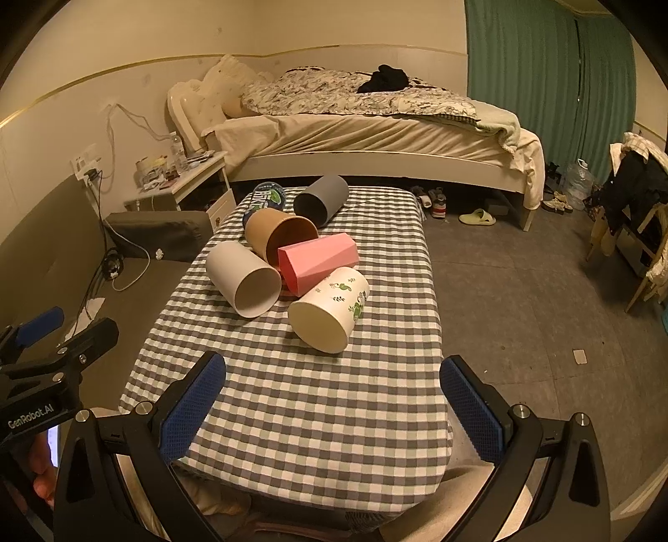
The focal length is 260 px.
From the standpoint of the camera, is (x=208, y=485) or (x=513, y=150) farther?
(x=513, y=150)

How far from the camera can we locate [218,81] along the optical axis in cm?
126.9

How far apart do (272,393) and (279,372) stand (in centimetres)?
2.6

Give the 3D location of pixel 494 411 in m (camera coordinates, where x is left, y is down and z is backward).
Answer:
(-0.053, 0.043, -0.064)

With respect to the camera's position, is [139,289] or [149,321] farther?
[139,289]

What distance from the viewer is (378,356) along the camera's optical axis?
10.58 inches

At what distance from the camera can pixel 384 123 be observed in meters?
1.06

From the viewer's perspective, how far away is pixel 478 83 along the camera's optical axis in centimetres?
172.4

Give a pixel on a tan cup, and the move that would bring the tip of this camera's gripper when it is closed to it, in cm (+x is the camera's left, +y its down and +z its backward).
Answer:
[277, 237], offset (7.8, -9.5, -21.8)

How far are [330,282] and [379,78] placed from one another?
1846 mm

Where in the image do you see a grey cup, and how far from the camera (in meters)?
(321,199), 0.409 meters

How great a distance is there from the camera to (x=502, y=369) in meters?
0.71

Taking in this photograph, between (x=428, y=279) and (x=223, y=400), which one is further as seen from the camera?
(x=428, y=279)

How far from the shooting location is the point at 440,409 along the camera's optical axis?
0.22 m

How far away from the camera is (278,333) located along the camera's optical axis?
300mm

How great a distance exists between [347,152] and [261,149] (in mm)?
470

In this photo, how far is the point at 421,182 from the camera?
1.40m

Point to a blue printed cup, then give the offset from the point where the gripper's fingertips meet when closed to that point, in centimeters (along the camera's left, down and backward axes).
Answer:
[264, 197], offset (12.1, -18.0, -29.2)

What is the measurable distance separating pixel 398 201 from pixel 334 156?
2.766 feet

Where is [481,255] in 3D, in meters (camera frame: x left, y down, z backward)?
(-0.738, -0.122, -1.130)

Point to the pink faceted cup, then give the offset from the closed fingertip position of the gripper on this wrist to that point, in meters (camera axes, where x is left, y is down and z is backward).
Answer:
(317,264), offset (0.020, -0.055, -0.178)

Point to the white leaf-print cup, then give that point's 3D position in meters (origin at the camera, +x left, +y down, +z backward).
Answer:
(329, 311), at (0.004, 0.029, -0.240)
